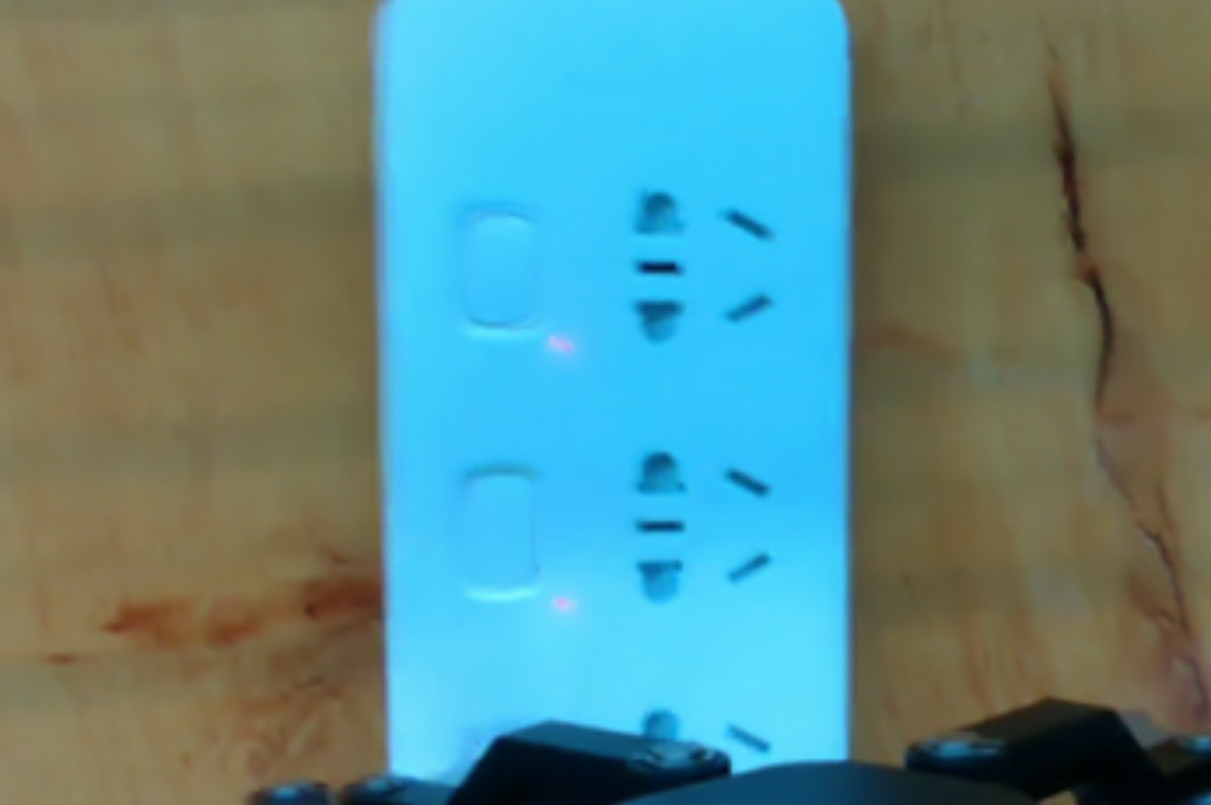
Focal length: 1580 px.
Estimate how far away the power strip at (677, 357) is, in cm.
25.1
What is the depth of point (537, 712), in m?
0.256
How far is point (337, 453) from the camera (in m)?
0.279
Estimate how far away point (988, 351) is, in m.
0.285
